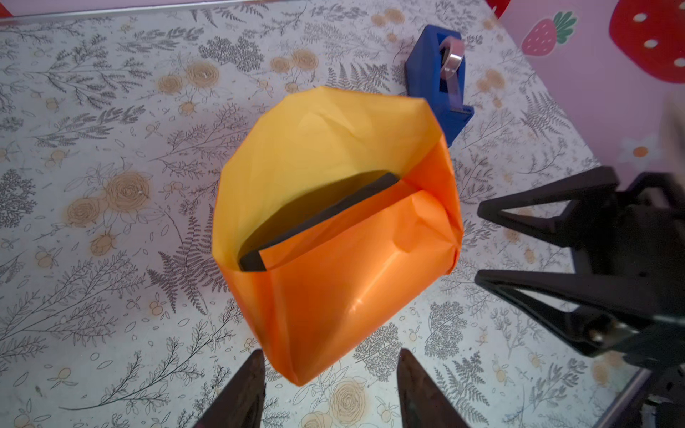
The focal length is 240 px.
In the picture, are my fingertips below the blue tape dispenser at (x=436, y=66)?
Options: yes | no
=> yes
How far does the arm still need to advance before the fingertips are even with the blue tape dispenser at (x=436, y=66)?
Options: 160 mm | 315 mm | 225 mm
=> 315 mm
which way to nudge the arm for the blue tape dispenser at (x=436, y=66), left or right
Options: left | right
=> right
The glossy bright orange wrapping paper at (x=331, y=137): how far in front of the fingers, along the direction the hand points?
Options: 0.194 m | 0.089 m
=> 0.089 m
